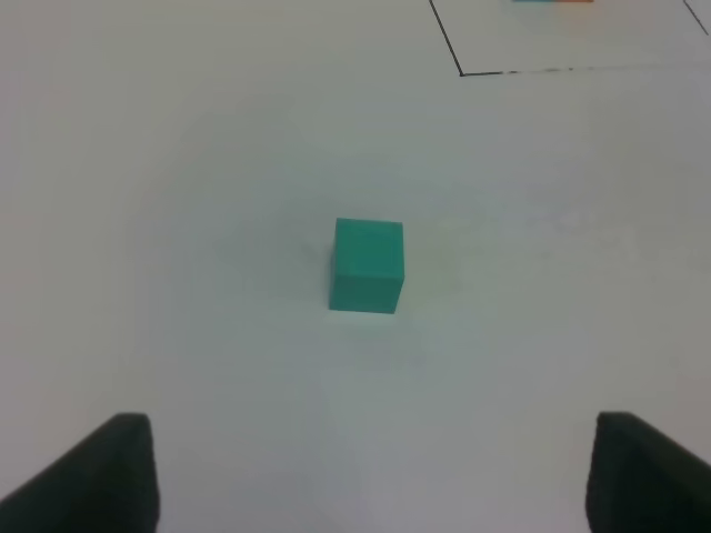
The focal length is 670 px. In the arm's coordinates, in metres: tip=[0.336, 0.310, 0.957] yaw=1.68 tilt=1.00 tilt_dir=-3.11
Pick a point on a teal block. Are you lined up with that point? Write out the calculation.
Teal block: pixel (369, 249)
Spot straight below the gripper: below the picture
Error right in the picture ≈ 0.026 m
Error up in the picture ≈ 0.176 m
Picture right, in the arm's axes = (cos(yaw), sin(yaw)) = (cos(1.68), sin(1.68)) = (-0.109, 0.994)
Picture up, in the arm's axes = (-sin(yaw), cos(yaw)) = (-0.994, -0.109)
Move = error right · picture right + error up · picture up = 0.026 · (-0.109, 0.994) + 0.176 · (-0.994, -0.109) = (-0.178, 0.007) m
Target = tip + move = (0.336, 0.310) + (-0.178, 0.007) = (0.158, 0.317) m
Length of the move = √((-0.178)² + 0.007²) = 0.178 m
Lined up (within 0.02 m)? 0.178 ≥ 0.02, so no
